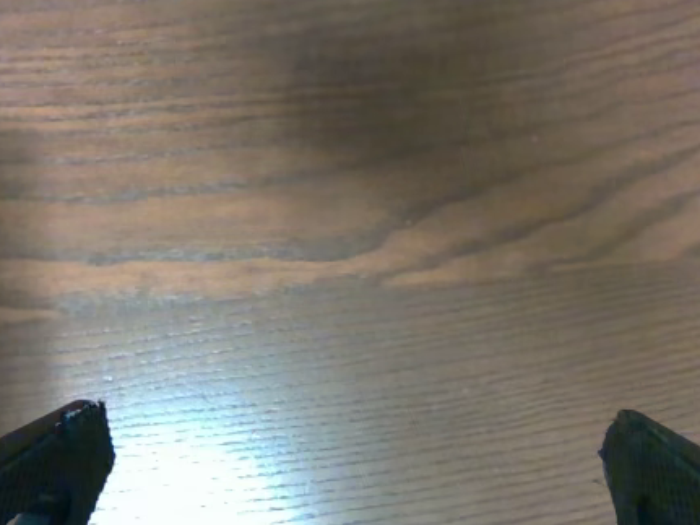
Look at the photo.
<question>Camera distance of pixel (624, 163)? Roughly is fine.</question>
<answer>It's about 24 centimeters away.</answer>
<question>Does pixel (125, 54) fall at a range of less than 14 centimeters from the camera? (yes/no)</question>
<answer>No</answer>
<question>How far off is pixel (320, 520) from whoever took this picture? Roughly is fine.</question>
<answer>Around 23 centimeters.</answer>
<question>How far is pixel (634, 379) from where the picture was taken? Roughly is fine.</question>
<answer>Its depth is about 24 centimeters.</answer>
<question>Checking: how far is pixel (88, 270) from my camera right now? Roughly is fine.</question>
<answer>Somewhere near 22 centimeters.</answer>
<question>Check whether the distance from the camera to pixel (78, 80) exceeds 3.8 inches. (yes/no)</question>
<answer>Yes</answer>
